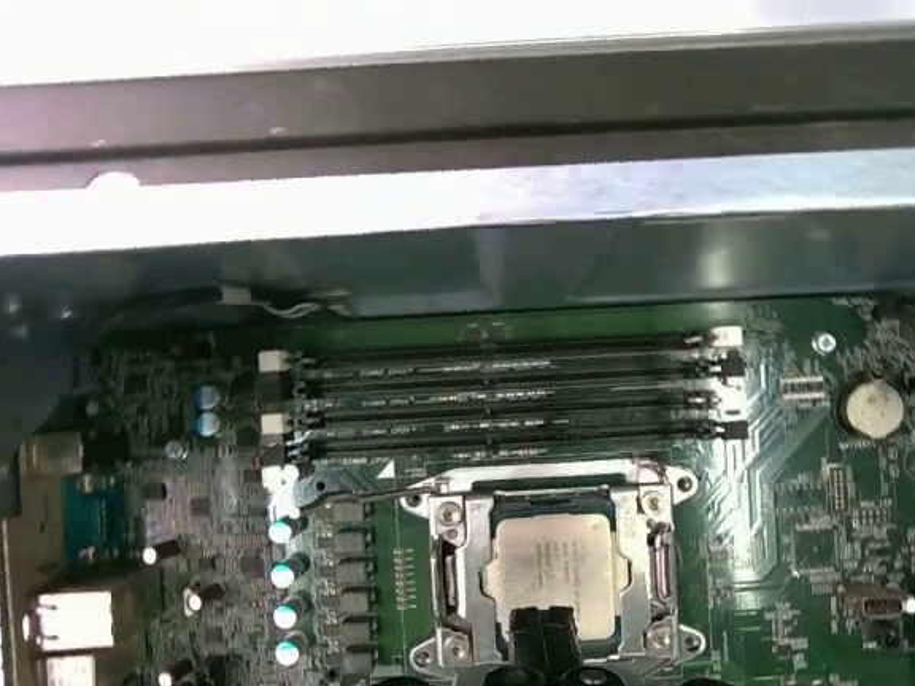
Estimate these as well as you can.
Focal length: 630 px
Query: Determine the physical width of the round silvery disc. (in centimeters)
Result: 2.0 cm
